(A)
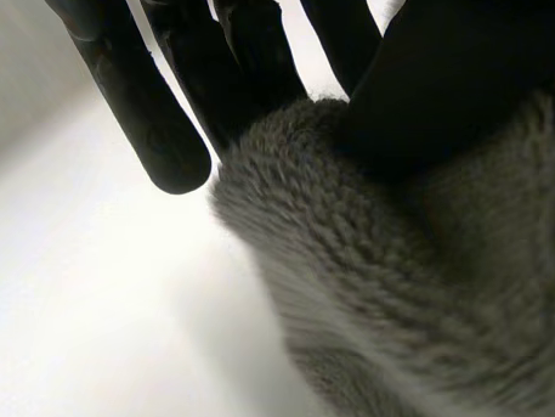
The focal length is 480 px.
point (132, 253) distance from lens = 38.0 cm.
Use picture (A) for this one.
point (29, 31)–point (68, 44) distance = 5.0 cm.
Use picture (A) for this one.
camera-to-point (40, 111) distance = 69.2 cm.
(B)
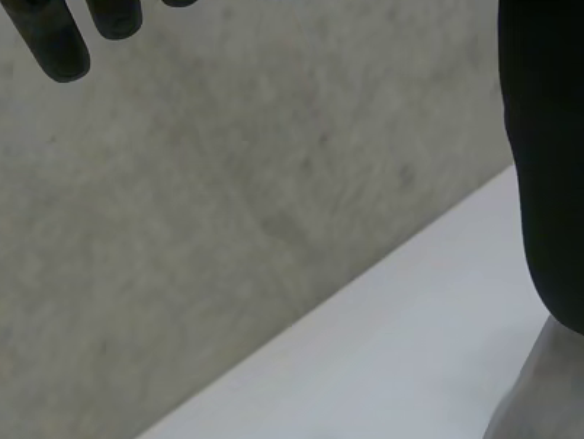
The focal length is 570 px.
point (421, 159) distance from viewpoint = 75.1 cm.
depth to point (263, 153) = 68.1 cm.
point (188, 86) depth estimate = 65.4 cm.
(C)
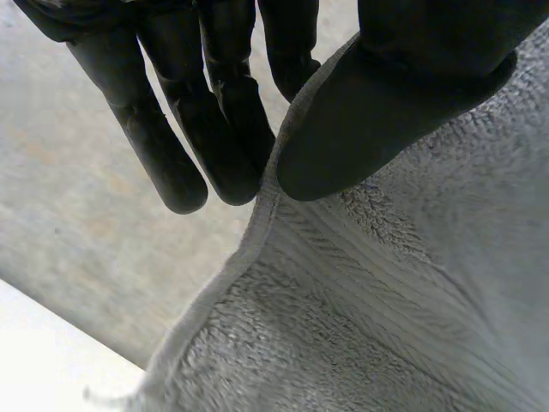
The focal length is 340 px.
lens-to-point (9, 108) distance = 59.5 cm.
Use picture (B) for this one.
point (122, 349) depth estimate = 61.8 cm.
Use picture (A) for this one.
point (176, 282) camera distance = 34.5 cm.
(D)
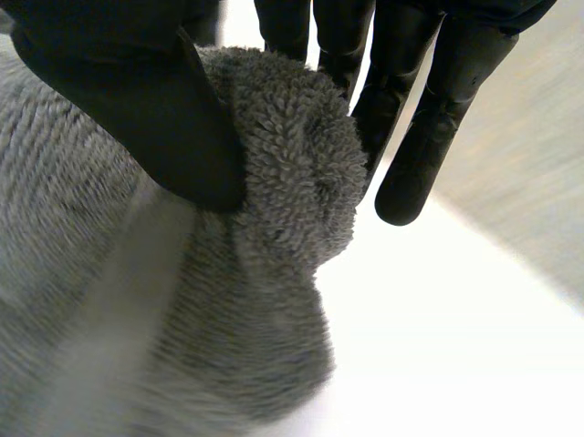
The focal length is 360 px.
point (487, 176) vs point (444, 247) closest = Point (444, 247).
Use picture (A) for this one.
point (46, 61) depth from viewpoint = 67.5 cm.
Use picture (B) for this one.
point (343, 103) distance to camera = 71.7 cm.
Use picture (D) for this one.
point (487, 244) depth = 68.1 cm.
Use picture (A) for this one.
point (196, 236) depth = 36.5 cm.
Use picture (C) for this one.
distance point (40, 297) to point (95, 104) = 38.1 cm.
